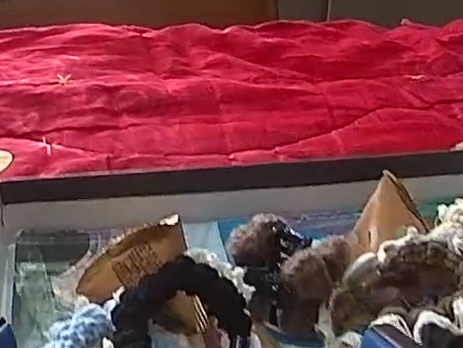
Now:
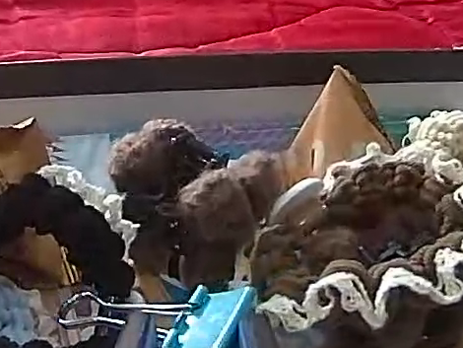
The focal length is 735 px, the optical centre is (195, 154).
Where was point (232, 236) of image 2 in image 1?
[319, 295]
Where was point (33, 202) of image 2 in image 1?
[183, 275]
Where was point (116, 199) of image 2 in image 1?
[239, 271]
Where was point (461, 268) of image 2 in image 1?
out of view
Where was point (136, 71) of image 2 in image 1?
[236, 175]
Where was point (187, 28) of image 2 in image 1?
[265, 132]
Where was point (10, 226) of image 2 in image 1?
[168, 291]
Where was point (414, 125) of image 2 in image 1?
[442, 211]
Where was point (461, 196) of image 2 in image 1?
out of view
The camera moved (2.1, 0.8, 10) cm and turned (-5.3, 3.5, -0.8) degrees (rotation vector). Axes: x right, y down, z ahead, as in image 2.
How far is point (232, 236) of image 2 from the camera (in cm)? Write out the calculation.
In image 1: (319, 295)
Lens distortion: small
Corrected for the turn = (319, 295) rotated by (5.3, -3.5, 0.8) degrees = (270, 226)
Disparity in x = 270 - 232 = 38 px
Pixels from centre = 270 - 195 = 75 px
Depth = (focal length * move right - pixels from centre * move ahead) / disparity = (735 * 2.1 - 75 * 10) / 38 = (1543.5 - 750) / 38 = 793.5 / 38 = 20.9 cm
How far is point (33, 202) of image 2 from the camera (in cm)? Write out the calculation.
In image 1: (183, 275)
Lens distortion: small
Corrected for the turn = (183, 275) rotated by (5.3, -3.5, 0.8) degrees = (137, 206)
Disparity in x = 137 - 33 = 104 px
Pixels from centre = 137 - 195 = -58 px
Depth = (focal length * move right - pixels from centre * move ahead) / disparity = (735 * 2.1 - (-58) * 10) / 104 = (1543.5 - (-580)) / 104 = 2123.5 / 104 = 20.4 cm
